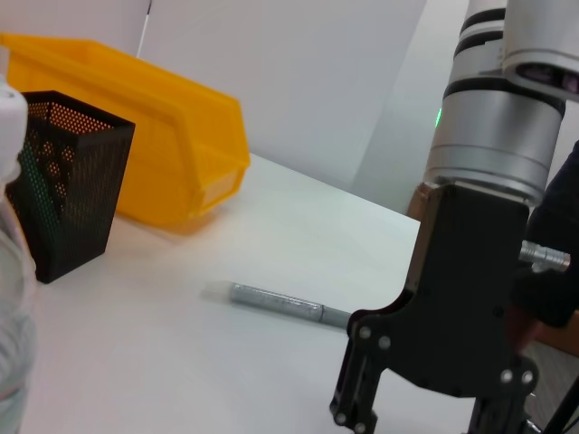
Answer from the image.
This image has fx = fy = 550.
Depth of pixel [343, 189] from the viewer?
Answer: Pixel [343, 189] is at a depth of 89.4 centimetres.
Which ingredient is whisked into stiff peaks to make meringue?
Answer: Egg whites
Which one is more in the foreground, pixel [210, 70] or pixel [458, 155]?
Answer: Of pixel [210, 70] and pixel [458, 155], the lower depth value goes to pixel [458, 155].
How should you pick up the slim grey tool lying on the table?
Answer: Grip it gently around the middle of its barrel and keep clear of its pale tip.
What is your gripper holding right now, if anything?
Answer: Nothing that can be seen.
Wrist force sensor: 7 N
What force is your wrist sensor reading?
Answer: The wrist force sensor reads 7 N.
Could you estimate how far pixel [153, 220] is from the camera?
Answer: Relative to the camera, pixel [153, 220] sits at a depth of 50.2 centimetres.
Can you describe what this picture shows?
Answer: A black and silver robot gripper is over a white table with a slim grey pen-like tool, a black mesh holder and a yellow plastic bin on it.
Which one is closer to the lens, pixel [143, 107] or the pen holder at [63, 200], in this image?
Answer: For pixel [143, 107] versus the pen holder at [63, 200], closer to the camera is the pen holder at [63, 200].
